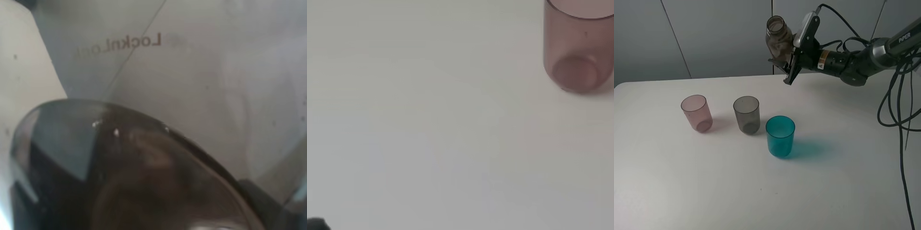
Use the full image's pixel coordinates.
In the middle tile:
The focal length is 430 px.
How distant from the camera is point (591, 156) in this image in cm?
40.4

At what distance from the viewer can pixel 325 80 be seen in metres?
0.484

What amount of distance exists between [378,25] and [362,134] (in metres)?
0.156

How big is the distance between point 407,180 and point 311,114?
133mm

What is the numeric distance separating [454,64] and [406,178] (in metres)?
0.143

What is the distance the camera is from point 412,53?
49.8cm

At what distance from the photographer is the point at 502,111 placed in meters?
0.441

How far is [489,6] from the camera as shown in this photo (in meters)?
0.534

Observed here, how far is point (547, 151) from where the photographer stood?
411 mm

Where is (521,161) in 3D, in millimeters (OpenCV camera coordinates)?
(57, 43, 407)

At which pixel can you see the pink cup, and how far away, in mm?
(587,26), 368 mm

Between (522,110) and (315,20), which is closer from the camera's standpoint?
(522,110)

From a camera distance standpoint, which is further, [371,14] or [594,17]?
[371,14]

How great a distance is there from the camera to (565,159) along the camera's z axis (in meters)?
0.404

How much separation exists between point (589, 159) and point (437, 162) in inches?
5.57

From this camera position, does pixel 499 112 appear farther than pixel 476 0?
No

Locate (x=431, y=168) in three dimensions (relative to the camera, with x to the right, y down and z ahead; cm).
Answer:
(-2.6, 5.0, 40.9)

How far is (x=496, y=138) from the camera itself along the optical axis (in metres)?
0.423
